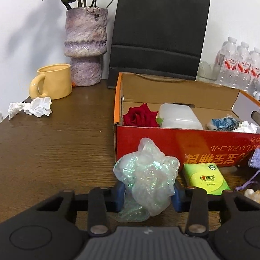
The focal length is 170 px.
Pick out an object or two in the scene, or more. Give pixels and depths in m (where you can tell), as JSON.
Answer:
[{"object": "crumpled iridescent plastic wrap", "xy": [147, 175], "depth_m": 0.122}, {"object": "yellow mug", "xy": [53, 82], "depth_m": 0.378}, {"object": "crumpled tissue", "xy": [30, 106], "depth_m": 0.329}, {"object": "black paper bag", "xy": [159, 33], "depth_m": 0.405}, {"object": "green tissue pack", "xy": [204, 176], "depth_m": 0.185}, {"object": "clear plastic case", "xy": [178, 117]}]

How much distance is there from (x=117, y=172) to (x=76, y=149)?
142mm

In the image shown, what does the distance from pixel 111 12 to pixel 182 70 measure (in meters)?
0.301

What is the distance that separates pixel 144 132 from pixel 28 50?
2.074 feet

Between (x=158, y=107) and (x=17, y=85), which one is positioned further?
(x=17, y=85)

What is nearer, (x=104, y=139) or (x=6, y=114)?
(x=104, y=139)

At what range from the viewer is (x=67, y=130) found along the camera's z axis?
0.289 metres

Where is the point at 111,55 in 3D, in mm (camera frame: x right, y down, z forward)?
(-55, -207, 436)

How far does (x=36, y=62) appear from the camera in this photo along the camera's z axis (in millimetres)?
548

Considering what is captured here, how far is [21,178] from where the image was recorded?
0.189m

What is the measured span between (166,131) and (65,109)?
266mm

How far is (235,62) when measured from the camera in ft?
1.567

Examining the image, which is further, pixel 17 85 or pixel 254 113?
pixel 17 85

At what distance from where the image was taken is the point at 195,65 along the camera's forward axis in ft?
1.439

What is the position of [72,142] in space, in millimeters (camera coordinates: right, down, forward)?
(-95, 19, 263)

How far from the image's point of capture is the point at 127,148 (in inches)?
7.45

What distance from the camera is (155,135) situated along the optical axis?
17.9cm

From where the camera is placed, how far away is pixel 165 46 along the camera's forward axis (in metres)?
0.422
